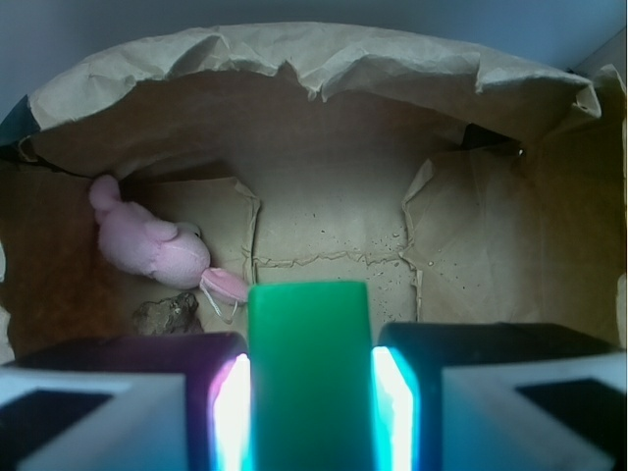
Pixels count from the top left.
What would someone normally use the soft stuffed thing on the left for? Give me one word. Play
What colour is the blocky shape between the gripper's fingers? Green
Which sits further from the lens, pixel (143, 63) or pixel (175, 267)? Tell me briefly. Pixel (175, 267) lies farther out.
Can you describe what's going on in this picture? The camera looks down into a container lined with crumpled brown paper, with a pink stuffed toy lying at the left and a small, lumpy greyish-brown object beside it. At the bottom of the view, a gripper with dark fingers and bright glowing edges surrounds a green block-like shape. The rest of the paper-lined space is mostly empty apart from some small specks.
